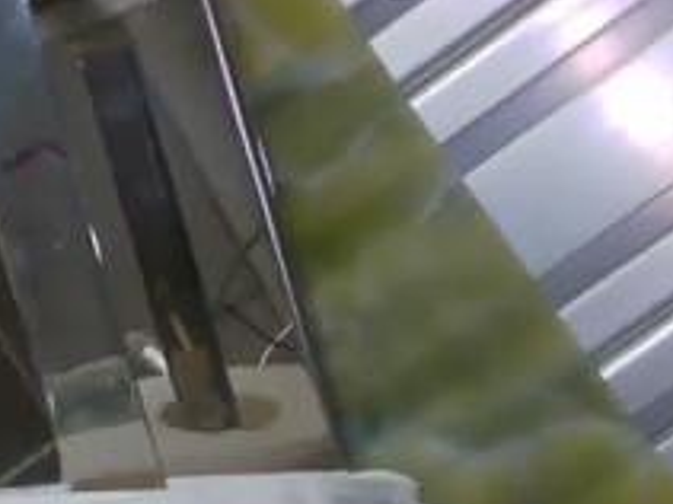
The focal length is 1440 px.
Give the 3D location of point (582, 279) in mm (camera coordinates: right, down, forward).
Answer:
(59, 7, 356)

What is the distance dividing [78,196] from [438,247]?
113mm

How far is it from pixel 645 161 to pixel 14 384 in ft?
0.528

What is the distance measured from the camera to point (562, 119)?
14.06 inches

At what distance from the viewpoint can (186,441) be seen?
0.341 m

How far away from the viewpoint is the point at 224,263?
0.343m

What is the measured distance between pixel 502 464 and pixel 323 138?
8.9 cm

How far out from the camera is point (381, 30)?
0.355m

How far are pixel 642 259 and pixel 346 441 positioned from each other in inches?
3.28

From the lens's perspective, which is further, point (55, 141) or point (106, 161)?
point (106, 161)

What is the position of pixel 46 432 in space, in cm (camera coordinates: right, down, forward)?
(-7.0, 4.3, 34.1)

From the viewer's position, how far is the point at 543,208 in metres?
0.356

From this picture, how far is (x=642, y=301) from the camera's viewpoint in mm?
356

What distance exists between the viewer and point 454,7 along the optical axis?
357mm

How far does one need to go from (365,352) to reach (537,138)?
0.216 ft

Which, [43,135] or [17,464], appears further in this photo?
[17,464]

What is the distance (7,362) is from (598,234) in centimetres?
14.5

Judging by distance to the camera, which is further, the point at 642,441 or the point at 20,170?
the point at 642,441

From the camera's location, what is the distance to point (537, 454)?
0.351 metres

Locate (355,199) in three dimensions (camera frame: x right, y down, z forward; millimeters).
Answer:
(4, -13, 351)

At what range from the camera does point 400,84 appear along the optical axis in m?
0.355
